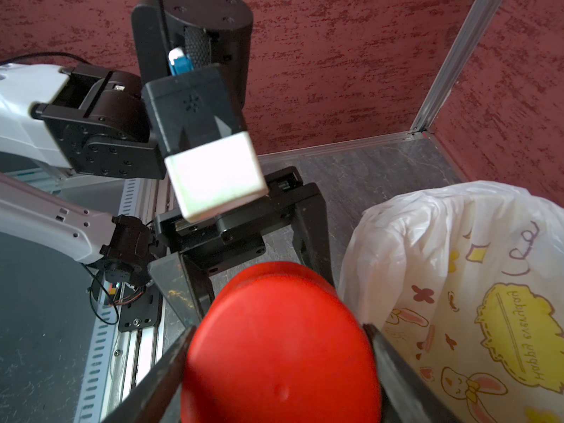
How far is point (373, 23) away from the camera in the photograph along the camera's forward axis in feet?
1.601

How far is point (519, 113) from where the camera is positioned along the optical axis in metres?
0.480

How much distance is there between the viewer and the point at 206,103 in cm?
7.8

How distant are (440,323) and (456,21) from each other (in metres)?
0.594

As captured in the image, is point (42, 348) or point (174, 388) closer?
point (174, 388)

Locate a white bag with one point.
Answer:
[454,256]

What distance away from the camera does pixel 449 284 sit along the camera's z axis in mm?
251

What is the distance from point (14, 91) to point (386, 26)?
601mm

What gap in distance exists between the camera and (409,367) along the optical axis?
0.077 metres

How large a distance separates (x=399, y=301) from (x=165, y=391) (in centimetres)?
25.9

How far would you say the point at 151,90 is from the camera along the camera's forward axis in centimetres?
7.6

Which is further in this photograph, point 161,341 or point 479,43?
point 479,43

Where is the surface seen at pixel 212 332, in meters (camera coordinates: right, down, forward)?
(-0.023, 0.036, 0.076)

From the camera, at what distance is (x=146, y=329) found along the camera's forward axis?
16.90 inches

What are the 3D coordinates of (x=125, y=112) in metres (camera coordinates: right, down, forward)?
(-0.114, -0.067, 0.169)

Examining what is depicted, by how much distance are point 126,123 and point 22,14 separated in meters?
0.445

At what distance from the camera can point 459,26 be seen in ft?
1.740

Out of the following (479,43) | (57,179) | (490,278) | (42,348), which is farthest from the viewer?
(57,179)
